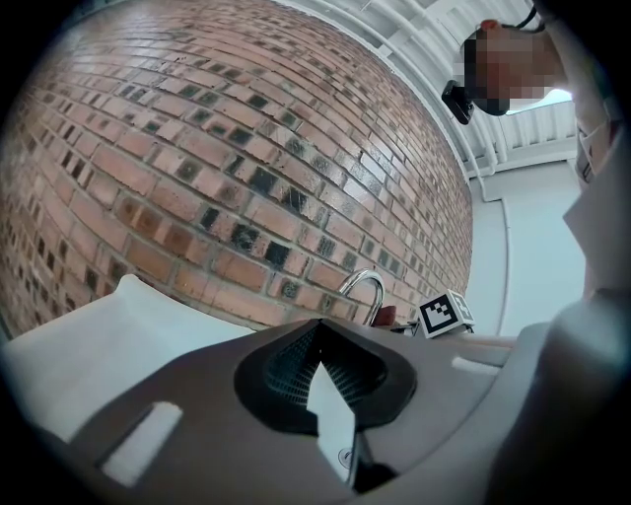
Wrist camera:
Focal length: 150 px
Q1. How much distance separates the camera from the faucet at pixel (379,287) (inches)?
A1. ~12.7 in

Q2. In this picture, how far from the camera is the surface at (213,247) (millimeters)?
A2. ~247 mm

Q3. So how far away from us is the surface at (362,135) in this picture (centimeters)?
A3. ~40.2 cm

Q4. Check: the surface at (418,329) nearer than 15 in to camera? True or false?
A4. true

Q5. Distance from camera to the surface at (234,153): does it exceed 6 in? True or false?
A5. true

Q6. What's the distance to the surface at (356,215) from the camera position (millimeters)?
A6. ~390 mm

